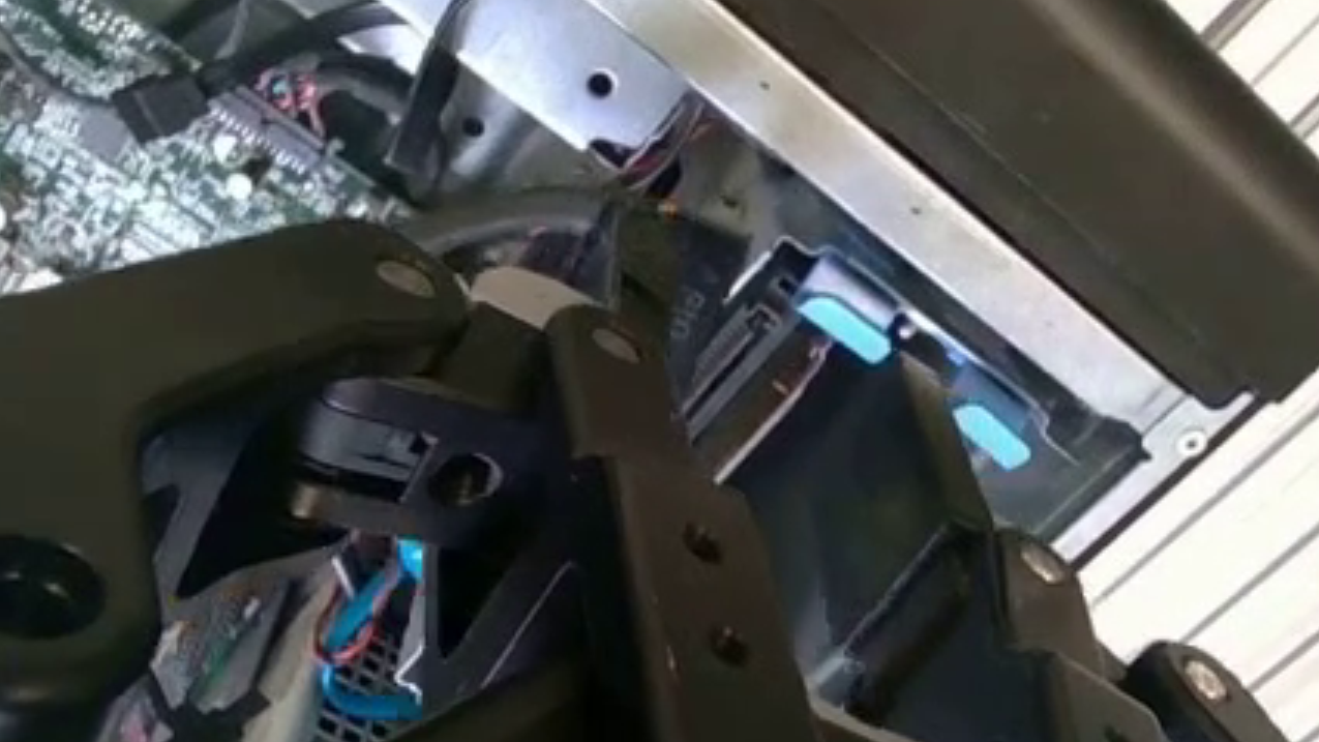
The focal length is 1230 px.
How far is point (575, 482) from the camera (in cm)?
9.7
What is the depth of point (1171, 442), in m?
0.194
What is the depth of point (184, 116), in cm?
28.6
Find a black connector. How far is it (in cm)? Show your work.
Location: (156, 104)
Opposite edges: (125, 123), (200, 86)
Size in the image = sqrt((200 - 125)^2 + (123 - 86)^2) = 84 px
Actual size ≈ 1.9 cm
Depth = focal length * actual size / size in the image = 1230 * 1.9 / 84 = 27.8 cm
